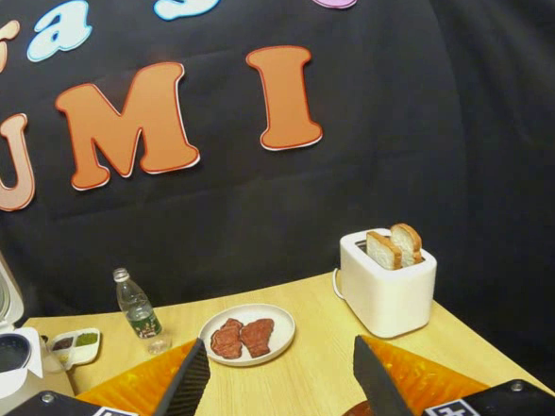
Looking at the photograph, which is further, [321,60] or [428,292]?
[321,60]

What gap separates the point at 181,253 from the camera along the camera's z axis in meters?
0.741

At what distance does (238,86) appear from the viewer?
2.166 ft

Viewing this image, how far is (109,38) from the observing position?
0.564 m

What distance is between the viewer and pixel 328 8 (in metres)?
0.643

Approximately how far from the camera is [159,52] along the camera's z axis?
0.602 m

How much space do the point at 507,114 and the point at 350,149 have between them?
1.572 feet

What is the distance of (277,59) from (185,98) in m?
0.246

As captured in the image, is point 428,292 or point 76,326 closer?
point 428,292

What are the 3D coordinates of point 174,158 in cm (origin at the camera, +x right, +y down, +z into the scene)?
(-24.4, -13.2, 67.7)

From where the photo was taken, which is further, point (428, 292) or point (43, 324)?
point (43, 324)

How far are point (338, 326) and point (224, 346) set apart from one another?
22.1 cm

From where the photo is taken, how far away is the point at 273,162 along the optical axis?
2.363ft

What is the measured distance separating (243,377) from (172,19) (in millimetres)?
900

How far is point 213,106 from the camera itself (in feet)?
2.174

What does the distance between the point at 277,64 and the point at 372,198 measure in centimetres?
46.7

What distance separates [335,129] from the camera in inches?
28.60

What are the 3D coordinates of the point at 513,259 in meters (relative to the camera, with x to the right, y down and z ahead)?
(0.680, 0.168, 0.658)

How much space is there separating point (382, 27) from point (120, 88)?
733 millimetres

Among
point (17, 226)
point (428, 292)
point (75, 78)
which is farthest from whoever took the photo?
point (17, 226)

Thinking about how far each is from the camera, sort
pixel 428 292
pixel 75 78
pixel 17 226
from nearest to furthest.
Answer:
pixel 428 292
pixel 75 78
pixel 17 226

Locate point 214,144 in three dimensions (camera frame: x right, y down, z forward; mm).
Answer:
(-148, -169, 686)

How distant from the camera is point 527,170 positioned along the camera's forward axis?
59.1 centimetres
